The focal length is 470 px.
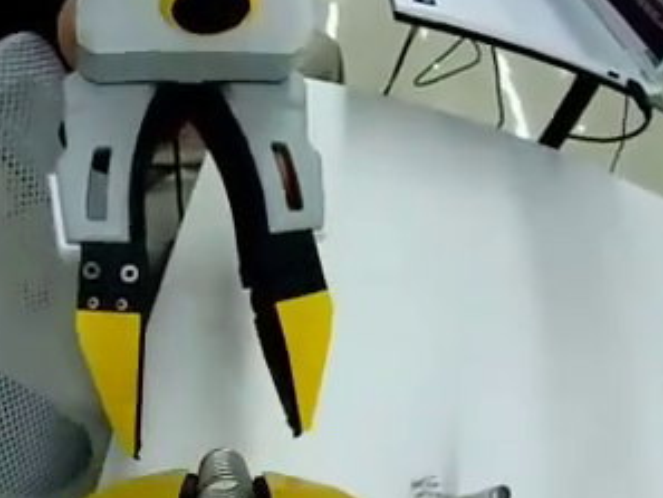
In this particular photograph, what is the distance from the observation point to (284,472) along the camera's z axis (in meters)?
0.242

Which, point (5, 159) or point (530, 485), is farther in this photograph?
point (530, 485)

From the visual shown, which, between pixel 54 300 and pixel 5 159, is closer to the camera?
pixel 5 159

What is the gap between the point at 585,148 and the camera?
203.1 cm

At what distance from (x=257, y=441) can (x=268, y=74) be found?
0.632ft

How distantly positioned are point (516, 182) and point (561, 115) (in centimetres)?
26.4

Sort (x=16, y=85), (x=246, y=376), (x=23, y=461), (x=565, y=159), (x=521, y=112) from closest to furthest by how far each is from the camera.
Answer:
(x=16, y=85) < (x=23, y=461) < (x=246, y=376) < (x=565, y=159) < (x=521, y=112)

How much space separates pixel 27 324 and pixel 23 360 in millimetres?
20

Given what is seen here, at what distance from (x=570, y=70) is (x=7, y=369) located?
17.86 inches

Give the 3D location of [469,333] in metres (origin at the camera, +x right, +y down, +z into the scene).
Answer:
(0.101, 0.058, 0.326)

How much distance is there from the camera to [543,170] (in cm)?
46.9

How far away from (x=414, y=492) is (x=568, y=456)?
0.424 ft

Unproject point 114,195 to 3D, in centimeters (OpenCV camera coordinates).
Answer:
(-6.9, -1.8, 14.0)

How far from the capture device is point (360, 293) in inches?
12.72

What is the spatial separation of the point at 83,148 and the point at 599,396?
0.384m

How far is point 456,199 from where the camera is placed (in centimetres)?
40.4

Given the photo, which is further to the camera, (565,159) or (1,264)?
(565,159)

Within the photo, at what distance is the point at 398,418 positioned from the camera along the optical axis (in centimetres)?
27.7

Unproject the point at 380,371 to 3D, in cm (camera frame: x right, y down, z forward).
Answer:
(3.3, 7.6, 29.3)

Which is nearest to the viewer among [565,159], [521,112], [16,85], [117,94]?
[117,94]

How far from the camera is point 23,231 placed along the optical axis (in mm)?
197

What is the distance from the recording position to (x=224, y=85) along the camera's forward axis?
157 mm

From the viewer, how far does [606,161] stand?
2.028 meters
